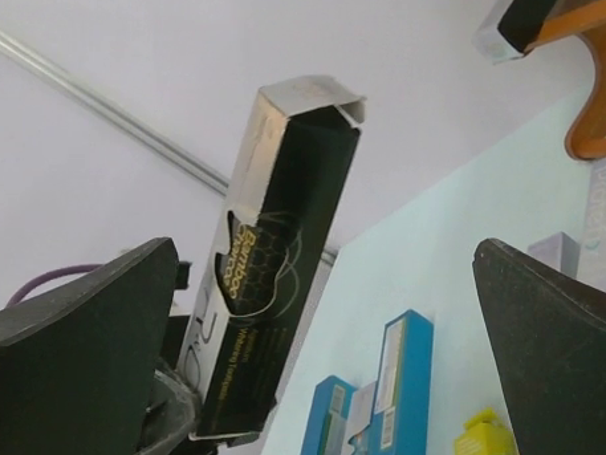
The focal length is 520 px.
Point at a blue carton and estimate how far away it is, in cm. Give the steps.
Location: (403, 391)
Edge pixels: (376, 395), (429, 399)
Size in the image = √((429 − 376)² + (399 − 395)²) = 53 px
Real size ≈ 5.9 cm
Distance from the camera = focal length × real size / size in the image = 520 × 5.9 / 53 = 57.9 cm
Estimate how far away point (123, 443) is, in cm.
11.3
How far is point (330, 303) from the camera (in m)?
1.011
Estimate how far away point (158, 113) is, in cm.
100.6
